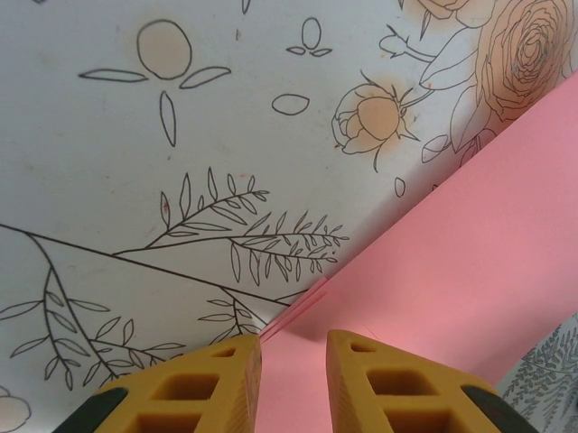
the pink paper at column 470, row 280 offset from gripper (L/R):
right 5.8 centimetres
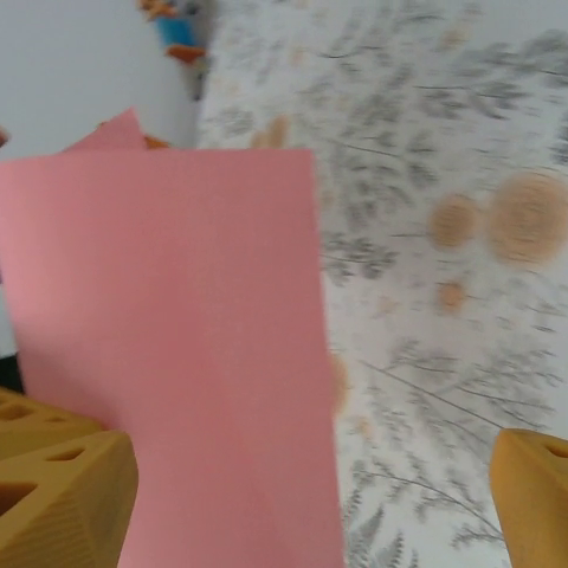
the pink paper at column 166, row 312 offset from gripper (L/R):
left 4.3 centimetres
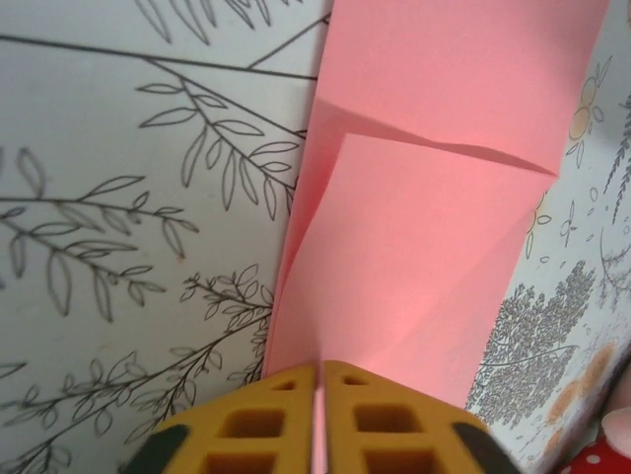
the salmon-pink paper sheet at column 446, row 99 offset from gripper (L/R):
right 2.9 centimetres
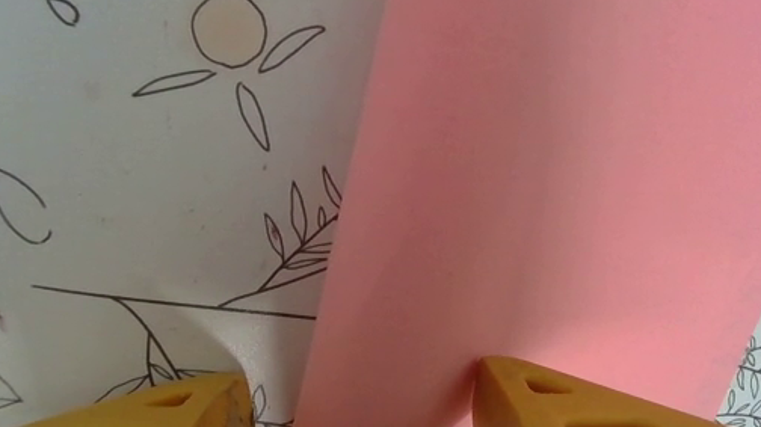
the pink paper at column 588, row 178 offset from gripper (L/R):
right 3.7 centimetres
